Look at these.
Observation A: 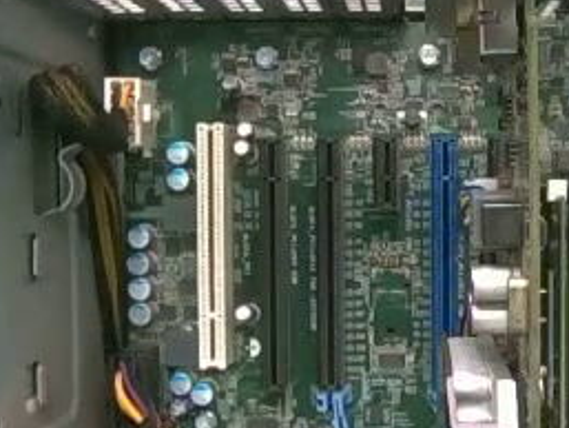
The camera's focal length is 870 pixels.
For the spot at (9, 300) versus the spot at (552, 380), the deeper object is the spot at (552, 380).
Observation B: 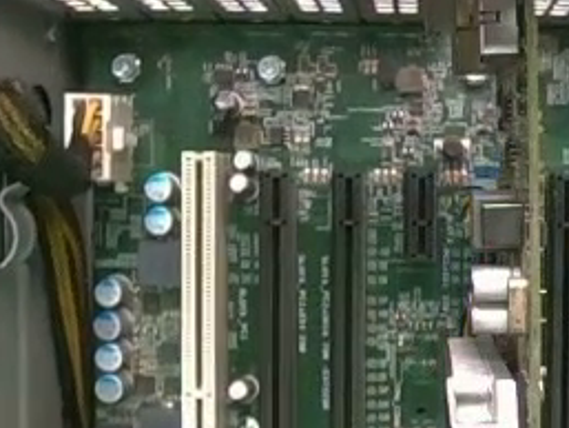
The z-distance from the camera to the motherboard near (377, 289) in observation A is 12 inches.
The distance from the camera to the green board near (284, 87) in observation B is 10 inches.
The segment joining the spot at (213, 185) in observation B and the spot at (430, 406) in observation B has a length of 3 inches.
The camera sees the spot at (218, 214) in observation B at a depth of 10 inches.
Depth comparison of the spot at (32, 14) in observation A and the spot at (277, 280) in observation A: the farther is the spot at (277, 280) in observation A.
